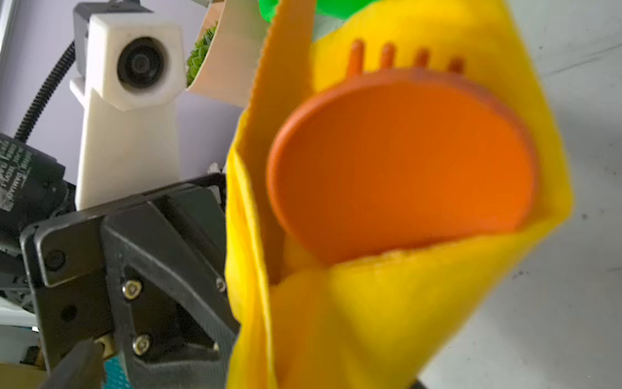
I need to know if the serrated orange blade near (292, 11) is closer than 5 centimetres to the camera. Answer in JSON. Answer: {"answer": false}
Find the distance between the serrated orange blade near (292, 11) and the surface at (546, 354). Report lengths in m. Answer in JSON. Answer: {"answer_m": 0.184}
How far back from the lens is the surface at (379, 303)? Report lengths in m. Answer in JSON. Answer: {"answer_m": 0.068}
